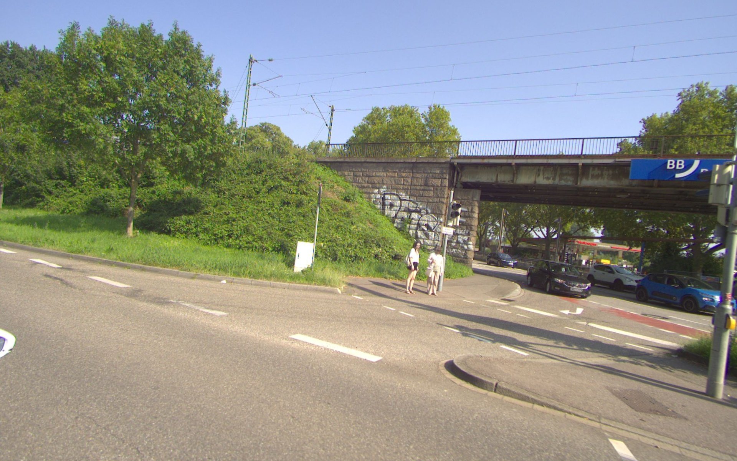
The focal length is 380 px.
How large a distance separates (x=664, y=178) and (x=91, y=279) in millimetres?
21605

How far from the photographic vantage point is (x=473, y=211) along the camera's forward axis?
21809 millimetres

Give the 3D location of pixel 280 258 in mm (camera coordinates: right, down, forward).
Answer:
(-3399, 650, 14349)

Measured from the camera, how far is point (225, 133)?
53.1ft

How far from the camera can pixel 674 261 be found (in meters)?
48.7

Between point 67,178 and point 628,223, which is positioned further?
point 628,223

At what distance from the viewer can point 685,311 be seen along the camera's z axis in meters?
16.3

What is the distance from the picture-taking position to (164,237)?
1699 centimetres

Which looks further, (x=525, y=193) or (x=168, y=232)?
(x=525, y=193)

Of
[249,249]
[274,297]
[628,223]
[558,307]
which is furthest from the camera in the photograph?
[628,223]

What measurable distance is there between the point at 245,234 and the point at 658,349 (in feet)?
46.0

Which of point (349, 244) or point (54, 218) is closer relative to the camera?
point (349, 244)

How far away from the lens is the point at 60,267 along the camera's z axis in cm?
982

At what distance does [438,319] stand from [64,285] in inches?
308

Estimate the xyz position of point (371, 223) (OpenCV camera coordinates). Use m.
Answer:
(0.08, -1.00, 22.25)

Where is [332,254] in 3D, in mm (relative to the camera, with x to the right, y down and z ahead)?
(-1581, 531, 15725)

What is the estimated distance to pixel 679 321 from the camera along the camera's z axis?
12.9m

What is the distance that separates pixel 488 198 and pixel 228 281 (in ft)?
72.2

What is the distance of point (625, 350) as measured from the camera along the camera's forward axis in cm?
751

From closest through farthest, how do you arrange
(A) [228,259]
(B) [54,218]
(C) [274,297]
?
(C) [274,297] → (A) [228,259] → (B) [54,218]

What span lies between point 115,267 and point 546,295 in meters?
16.3

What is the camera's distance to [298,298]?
30.6 ft

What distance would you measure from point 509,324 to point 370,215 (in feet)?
47.8
